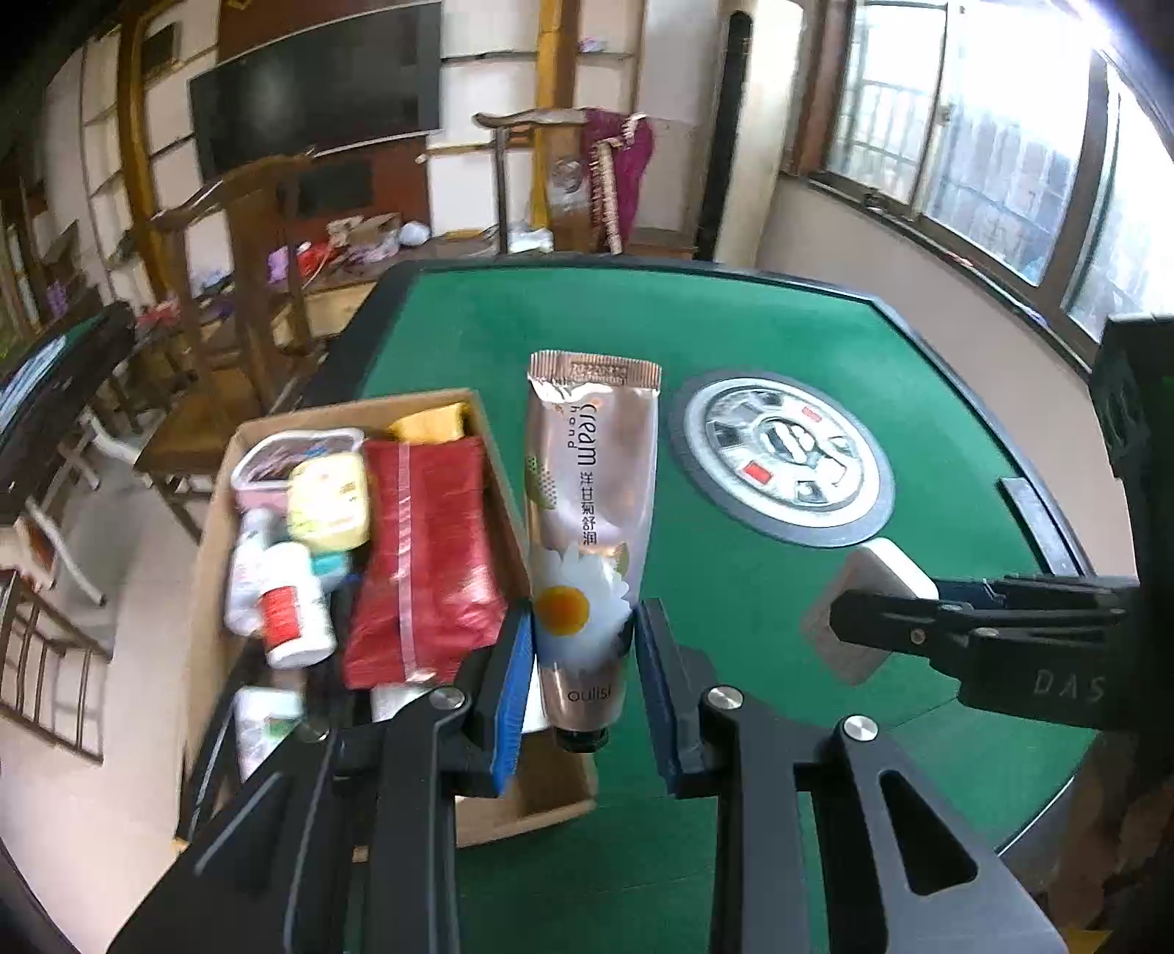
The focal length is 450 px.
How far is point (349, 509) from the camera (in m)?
0.225
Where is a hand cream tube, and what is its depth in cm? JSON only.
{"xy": [593, 405], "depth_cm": 10.8}
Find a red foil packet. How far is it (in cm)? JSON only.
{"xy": [430, 597], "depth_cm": 20.0}
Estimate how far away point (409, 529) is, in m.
0.225
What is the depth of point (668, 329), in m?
0.504
